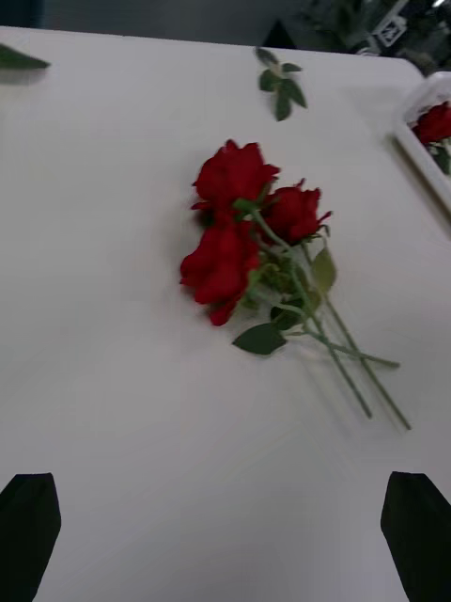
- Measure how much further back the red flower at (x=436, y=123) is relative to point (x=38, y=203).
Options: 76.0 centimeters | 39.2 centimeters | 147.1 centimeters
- 39.2 centimeters
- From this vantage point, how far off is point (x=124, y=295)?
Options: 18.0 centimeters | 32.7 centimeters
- 32.7 centimeters
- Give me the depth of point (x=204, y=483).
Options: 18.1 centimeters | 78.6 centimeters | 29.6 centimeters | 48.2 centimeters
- 29.6 centimeters
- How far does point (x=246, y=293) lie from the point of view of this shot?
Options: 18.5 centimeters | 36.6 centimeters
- 36.6 centimeters
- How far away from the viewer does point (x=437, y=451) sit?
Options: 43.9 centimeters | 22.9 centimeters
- 43.9 centimeters
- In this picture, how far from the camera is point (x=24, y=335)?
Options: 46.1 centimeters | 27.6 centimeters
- 27.6 centimeters
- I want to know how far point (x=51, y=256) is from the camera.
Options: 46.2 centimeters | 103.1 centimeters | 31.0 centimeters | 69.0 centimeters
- 31.0 centimeters
